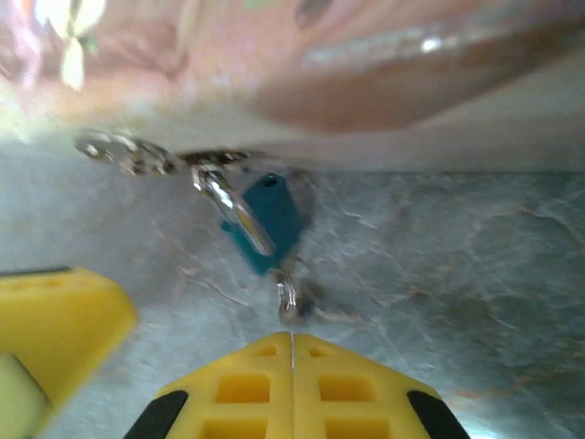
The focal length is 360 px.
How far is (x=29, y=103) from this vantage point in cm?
7.0

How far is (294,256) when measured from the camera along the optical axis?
137mm

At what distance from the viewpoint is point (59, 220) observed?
0.275 metres

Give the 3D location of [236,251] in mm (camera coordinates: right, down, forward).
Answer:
(-26, 15, 156)

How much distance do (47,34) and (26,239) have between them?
1.080ft

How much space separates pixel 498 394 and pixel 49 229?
321mm

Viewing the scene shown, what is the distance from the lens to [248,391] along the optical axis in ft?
0.237

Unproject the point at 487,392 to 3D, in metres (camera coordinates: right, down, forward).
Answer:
(0.052, 0.048, 0.096)

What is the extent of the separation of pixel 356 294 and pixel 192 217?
9.3 centimetres

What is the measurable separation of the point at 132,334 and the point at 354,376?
6.97 inches

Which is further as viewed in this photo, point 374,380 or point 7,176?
point 7,176

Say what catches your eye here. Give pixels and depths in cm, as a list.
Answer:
- key (288, 297): 13.6 cm
- padlock (271, 221): 11.3 cm

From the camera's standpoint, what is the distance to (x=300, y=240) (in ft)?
0.439

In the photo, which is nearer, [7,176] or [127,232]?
[127,232]

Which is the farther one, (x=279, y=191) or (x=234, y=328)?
(x=234, y=328)

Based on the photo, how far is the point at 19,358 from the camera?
2.79 inches

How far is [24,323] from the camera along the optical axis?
0.075 meters

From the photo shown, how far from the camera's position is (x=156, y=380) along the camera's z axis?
192mm
